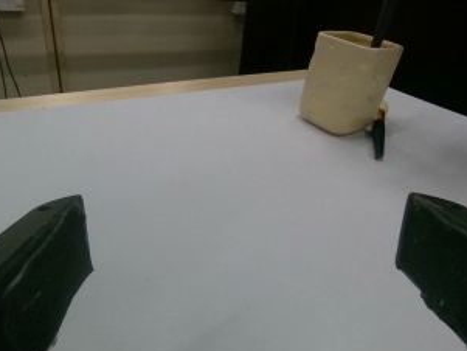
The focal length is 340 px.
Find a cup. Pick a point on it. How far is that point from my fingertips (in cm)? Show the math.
Where the fingertips would meet: pixel (238, 209), depth ≈ 11.4 cm
Cup: pixel (352, 67), depth ≈ 37.6 cm
Ahead = object depth − fingertip depth = 37.6 − 11.4 = 26.2 cm
Right of the fingertips ≈ 15.1 cm
Down from the fingertips ≈ -14.1 cm
Distance = √(ahead² + right² + down²) = √(26.2² + 15.1² + (-14.1)²) = 33.4 cm
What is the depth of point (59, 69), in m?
1.405
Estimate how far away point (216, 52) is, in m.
1.798
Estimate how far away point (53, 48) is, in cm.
134.4
